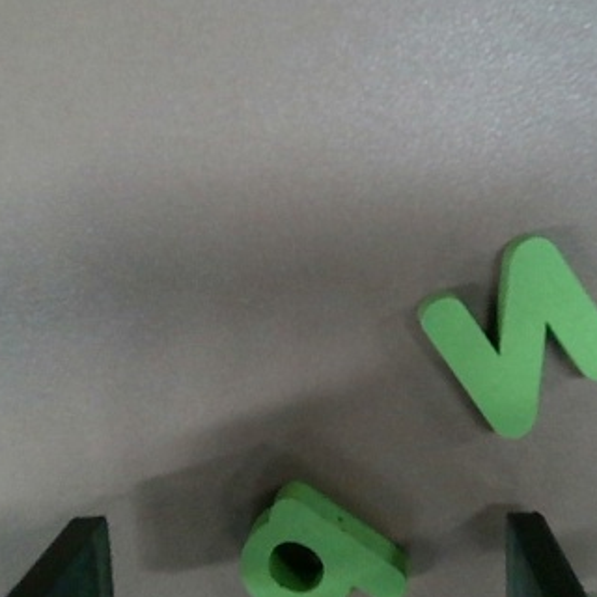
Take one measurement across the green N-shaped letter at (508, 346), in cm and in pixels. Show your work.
Physical span ≈ 3.0 cm
Edge pixels: (460, 380), (587, 292)
Span in pixels = √((587 − 460)² + (380 − 292)²) = 155 px
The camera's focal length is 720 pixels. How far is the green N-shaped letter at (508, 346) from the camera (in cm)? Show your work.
Depth = focal length × physical span / span in pixels = 720 × 3.0 / 155 = 13.9 cm
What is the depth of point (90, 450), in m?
0.15
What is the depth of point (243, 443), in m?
0.15
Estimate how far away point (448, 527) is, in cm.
15.2
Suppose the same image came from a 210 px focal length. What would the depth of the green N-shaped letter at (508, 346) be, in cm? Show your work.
Depth = focal length × physical span / span in pixels = 210 × 3.0 / 155 = 4.1 cm
